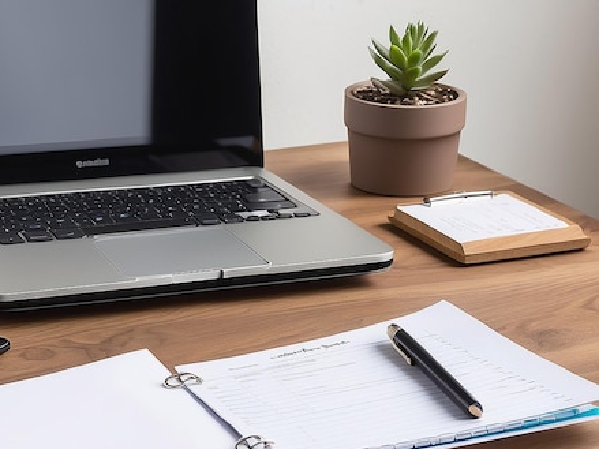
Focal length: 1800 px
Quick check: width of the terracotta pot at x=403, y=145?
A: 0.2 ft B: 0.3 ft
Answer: B
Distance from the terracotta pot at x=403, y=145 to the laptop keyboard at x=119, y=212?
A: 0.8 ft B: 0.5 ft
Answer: A
